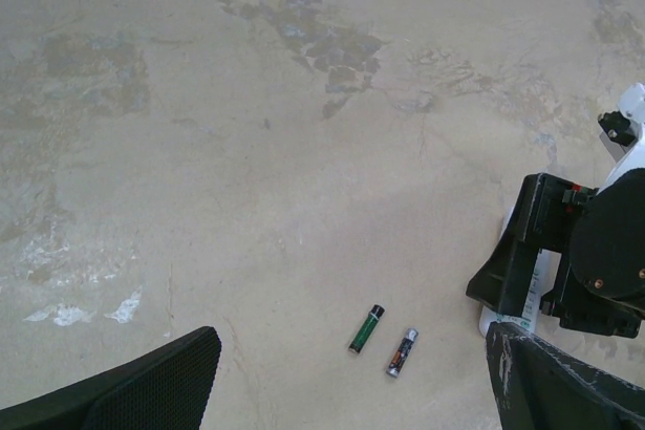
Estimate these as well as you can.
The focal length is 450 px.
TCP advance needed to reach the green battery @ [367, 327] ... 12.0 cm
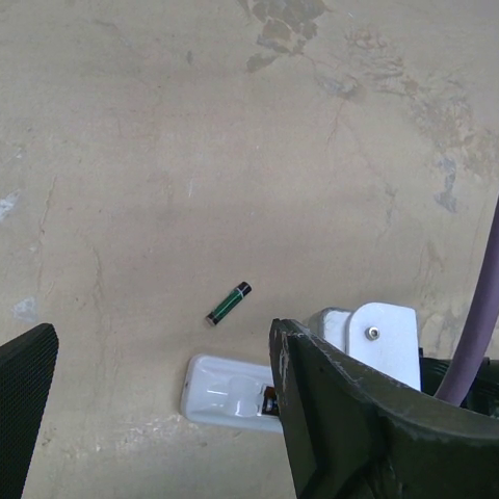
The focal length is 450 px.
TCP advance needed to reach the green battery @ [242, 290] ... 13.2 cm
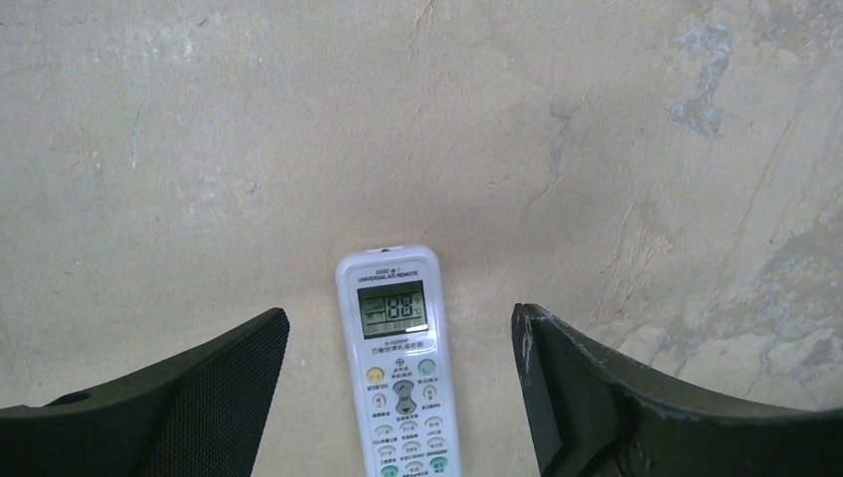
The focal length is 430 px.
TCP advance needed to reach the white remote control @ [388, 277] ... 4.0 cm
